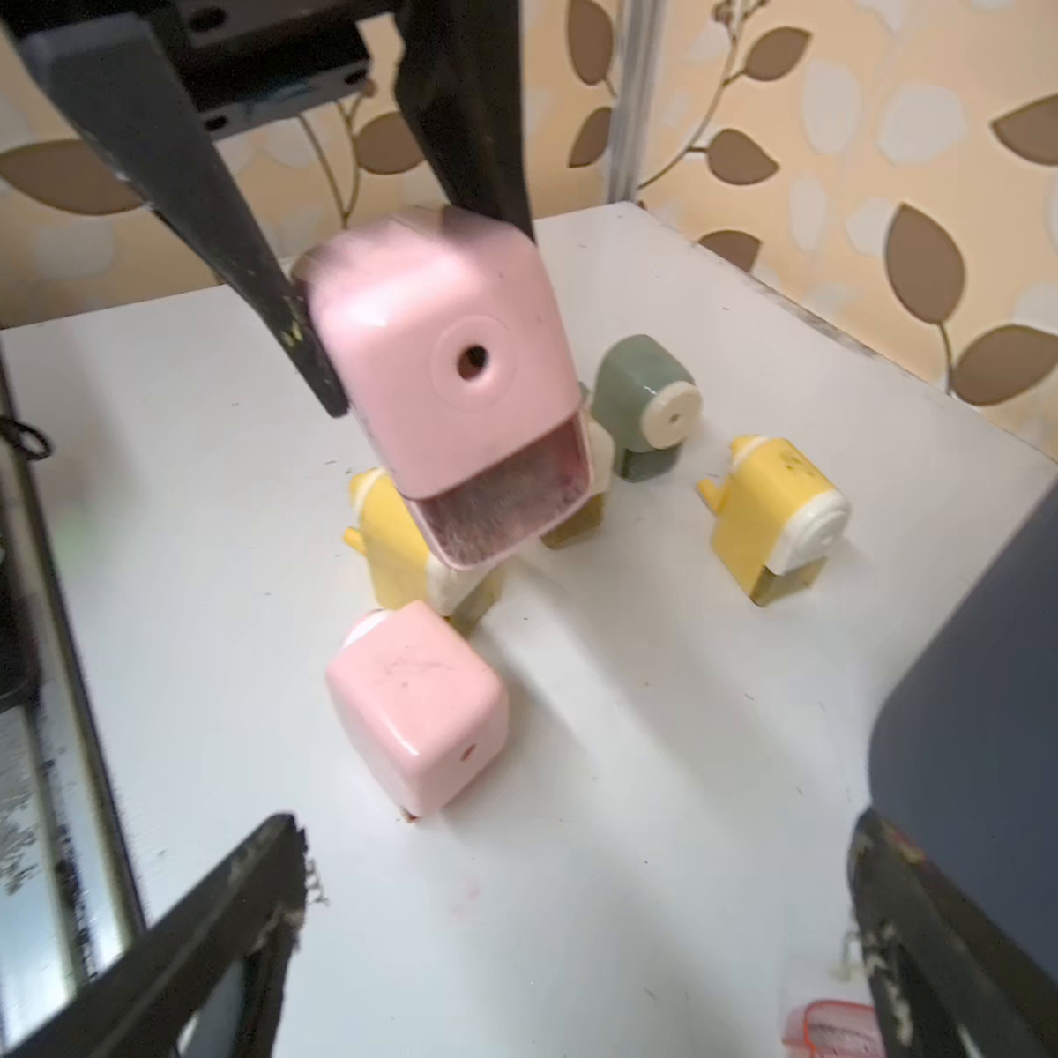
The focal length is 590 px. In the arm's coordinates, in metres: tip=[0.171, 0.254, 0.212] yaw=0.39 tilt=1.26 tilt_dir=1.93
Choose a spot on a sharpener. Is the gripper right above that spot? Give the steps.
Sharpener: pixel (450, 350)
Spot straight below the gripper: (529, 1040)
Error right in the picture ≈ -0.034 m
Error up in the picture ≈ 0.086 m
Picture right, in the arm's axes = (cos(yaw), sin(yaw)) = (cos(0.39), sin(0.39)) = (0.925, 0.380)
Picture up, in the arm's axes = (-sin(yaw), cos(yaw)) = (-0.380, 0.925)
Move = error right · picture right + error up · picture up = -0.034 · (0.925, 0.380) + 0.086 · (-0.380, 0.925) = (-0.064, 0.067) m
Goal = tip + move = (0.171, 0.254) + (-0.064, 0.067) = (0.107, 0.321) m
Length of the move = √((-0.064)² + 0.067²) = 0.093 m
Lined up (within 0.02 m)? 0.093 ≥ 0.02, so no
